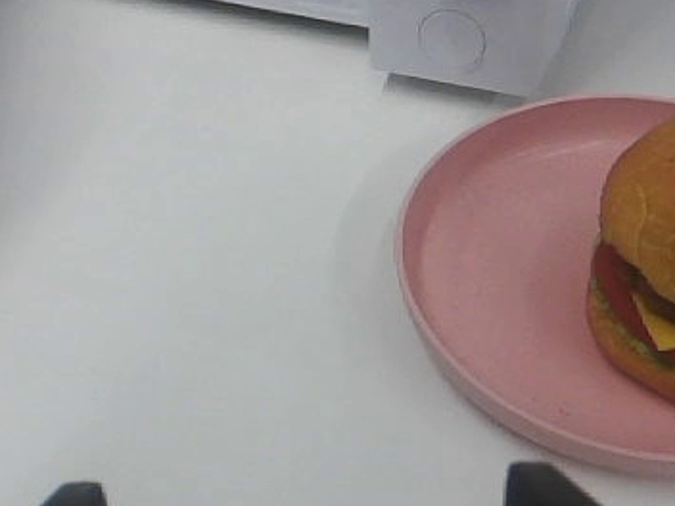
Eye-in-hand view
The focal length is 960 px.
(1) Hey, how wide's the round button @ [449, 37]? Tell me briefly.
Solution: 33 millimetres or so.
